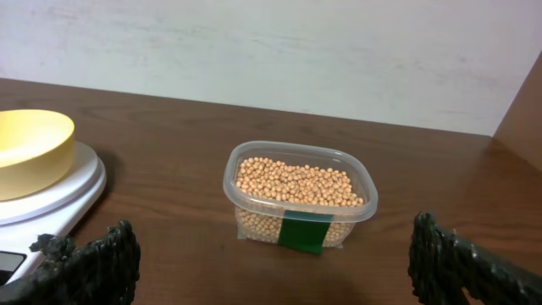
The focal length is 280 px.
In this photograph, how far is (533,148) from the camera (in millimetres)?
568

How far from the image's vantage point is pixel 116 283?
8.4cm

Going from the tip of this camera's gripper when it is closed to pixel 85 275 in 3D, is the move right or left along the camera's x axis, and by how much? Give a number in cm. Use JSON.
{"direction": "left", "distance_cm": 4.8}

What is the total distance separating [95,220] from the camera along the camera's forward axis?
30.2 centimetres

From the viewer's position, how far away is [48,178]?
0.878 ft

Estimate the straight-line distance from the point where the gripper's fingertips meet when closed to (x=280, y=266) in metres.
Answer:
0.200

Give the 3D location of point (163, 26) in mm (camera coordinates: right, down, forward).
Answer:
(-205, -243, 535)

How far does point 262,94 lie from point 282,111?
0.059 metres

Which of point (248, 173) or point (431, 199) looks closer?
point (248, 173)

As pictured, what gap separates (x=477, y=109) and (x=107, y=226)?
0.762m

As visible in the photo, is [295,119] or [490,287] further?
[295,119]

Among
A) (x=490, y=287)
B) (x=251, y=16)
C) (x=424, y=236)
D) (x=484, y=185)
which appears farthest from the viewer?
(x=251, y=16)

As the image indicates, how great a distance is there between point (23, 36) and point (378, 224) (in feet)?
2.389

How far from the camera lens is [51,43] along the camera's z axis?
0.547 meters

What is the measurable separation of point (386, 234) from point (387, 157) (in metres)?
0.200

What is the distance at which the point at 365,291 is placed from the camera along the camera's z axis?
26.3cm

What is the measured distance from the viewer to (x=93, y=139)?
43.9cm

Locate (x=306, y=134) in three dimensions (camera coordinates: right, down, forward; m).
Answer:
(0.073, -0.032, 0.528)

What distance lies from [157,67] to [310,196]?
1.499ft

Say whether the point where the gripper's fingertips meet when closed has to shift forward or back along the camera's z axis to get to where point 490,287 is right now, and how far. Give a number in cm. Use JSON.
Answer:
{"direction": "back", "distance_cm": 3.5}

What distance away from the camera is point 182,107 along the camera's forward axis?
576mm

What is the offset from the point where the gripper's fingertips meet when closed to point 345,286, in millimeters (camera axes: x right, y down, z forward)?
(75, 97, 170)

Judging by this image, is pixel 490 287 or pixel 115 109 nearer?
pixel 490 287

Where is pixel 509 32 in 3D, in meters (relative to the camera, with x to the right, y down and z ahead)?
(0.489, -0.240, 0.552)

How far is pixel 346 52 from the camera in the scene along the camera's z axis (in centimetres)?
56.5

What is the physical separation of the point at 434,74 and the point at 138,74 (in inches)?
25.10

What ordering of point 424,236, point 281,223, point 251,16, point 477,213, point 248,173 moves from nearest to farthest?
point 424,236
point 281,223
point 248,173
point 477,213
point 251,16
